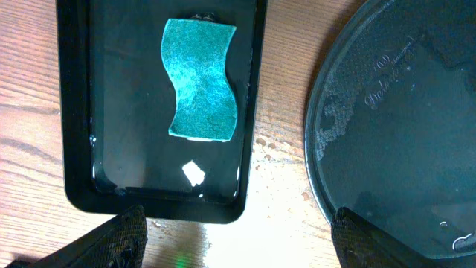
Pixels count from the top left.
how far do I still have to push forward to be even with the green sponge at [195, 39]
Give it in cm. 17.1 centimetres
gripper has to go right for the green sponge at [195, 39]? (yes/no) no
Is the rectangular black tray at [124, 158] left or right of the gripper, and by how much in cm? 13.3 centimetres to the left
Which one, up or down in the camera frame, makes the tool point straight at the green sponge at [195, 39]? up
